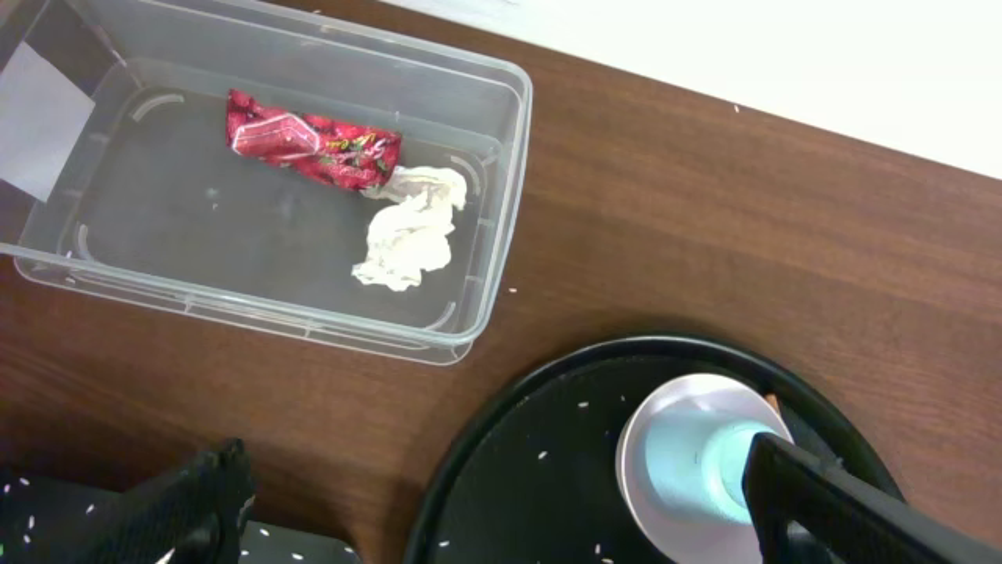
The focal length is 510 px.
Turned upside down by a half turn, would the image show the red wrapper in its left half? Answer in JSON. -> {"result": "no"}
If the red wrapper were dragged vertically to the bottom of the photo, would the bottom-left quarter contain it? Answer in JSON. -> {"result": "yes"}
